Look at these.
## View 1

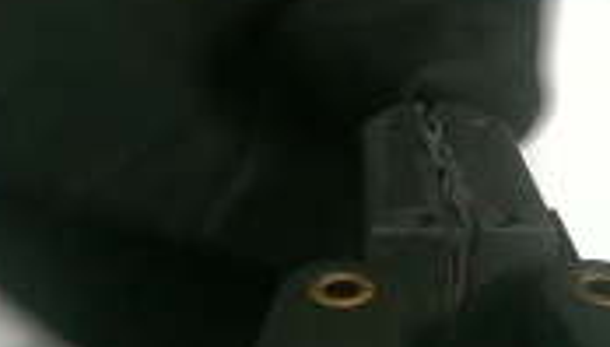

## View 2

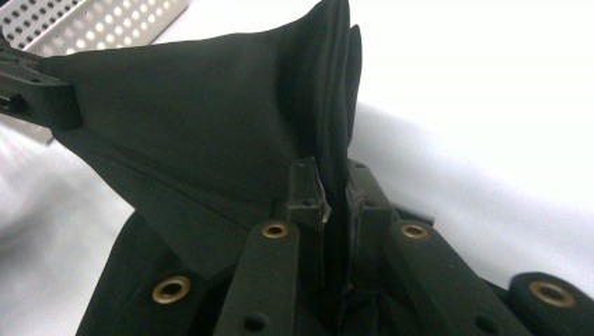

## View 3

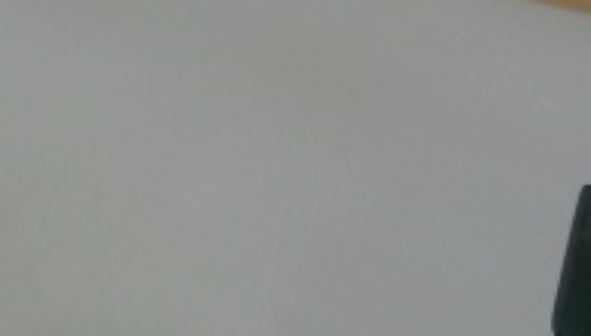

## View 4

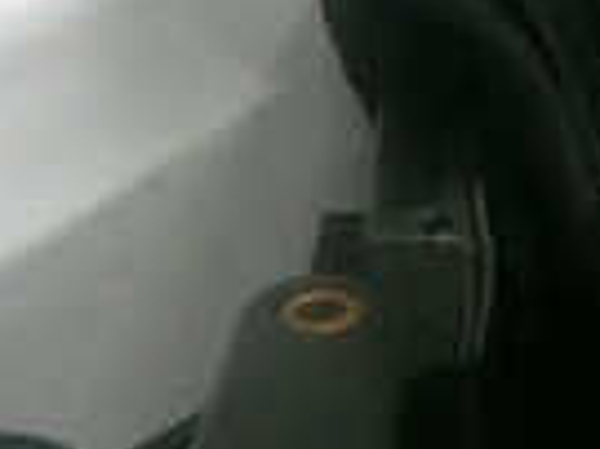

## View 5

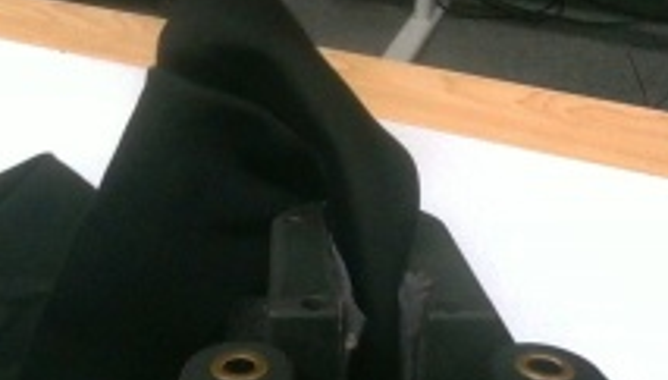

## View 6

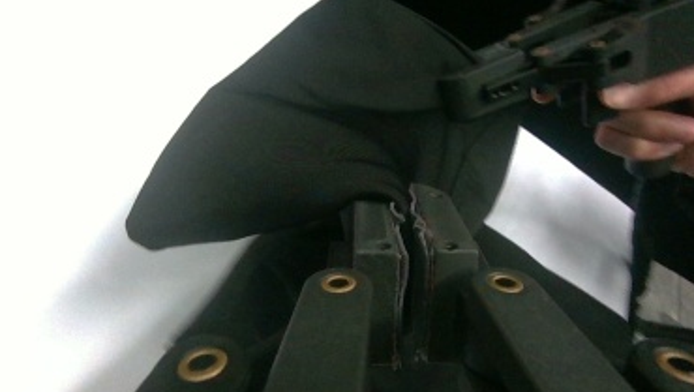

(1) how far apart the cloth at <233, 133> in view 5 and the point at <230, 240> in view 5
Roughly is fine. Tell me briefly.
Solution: Approximately 2 cm.
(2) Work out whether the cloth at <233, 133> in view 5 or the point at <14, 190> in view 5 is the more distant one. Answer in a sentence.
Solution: It would be the point at <14, 190> in view 5.
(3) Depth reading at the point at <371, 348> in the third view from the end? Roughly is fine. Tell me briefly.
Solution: Roughly 7 cm from the viewpoint.
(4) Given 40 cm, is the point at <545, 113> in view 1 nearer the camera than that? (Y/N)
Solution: Y
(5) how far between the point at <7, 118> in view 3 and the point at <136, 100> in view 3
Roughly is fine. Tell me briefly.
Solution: Roughly 6 cm in a straight line.
